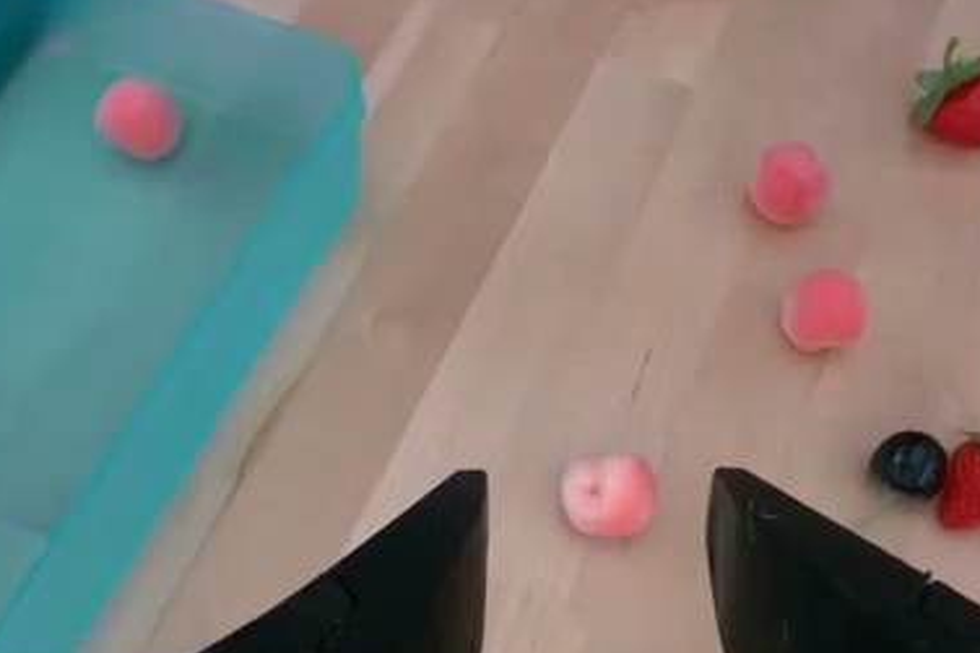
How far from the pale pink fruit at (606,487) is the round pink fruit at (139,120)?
approx. 244mm
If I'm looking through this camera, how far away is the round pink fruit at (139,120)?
approx. 348mm
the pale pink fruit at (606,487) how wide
approx. 33mm
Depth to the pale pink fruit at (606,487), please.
approx. 294mm
